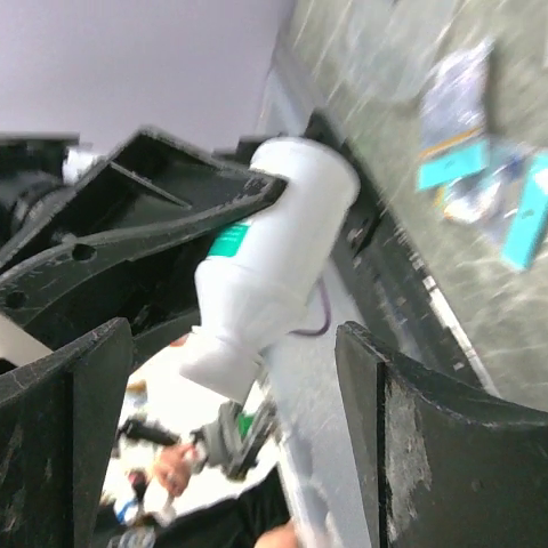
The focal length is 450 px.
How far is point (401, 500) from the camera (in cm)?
8.1
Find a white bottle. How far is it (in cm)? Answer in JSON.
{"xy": [259, 273], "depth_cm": 15.3}
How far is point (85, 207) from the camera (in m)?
0.190
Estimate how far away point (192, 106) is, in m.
0.738
